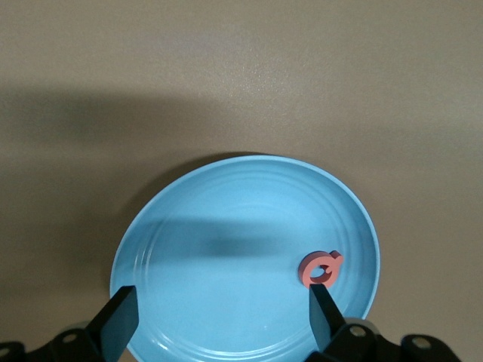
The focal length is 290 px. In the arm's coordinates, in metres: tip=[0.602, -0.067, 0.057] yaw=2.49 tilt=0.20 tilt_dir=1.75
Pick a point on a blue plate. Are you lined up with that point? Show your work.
Blue plate: pixel (212, 253)
Spot straight below the gripper: (216, 242)
Offset right in the picture ≈ -0.003 m
Offset up in the picture ≈ -0.008 m
Picture right, in the arm's axes = (cos(yaw), sin(yaw)) = (cos(2.49), sin(2.49)) = (-0.795, 0.606)
Picture up, in the arm's axes = (-sin(yaw), cos(yaw)) = (-0.606, -0.795)
Move = offset right × picture right + offset up × picture up = -0.003 × (-0.795, 0.606) + (-0.008) × (-0.606, -0.795) = (0.007, 0.005) m
Target = tip + move = (0.602, -0.067) + (0.007, 0.005) = (0.609, -0.062) m
Length of the move = √(0.007² + 0.005²) = 0.009 m
Lined up (within 0.02 m)? 0.009 < 0.02, so yes
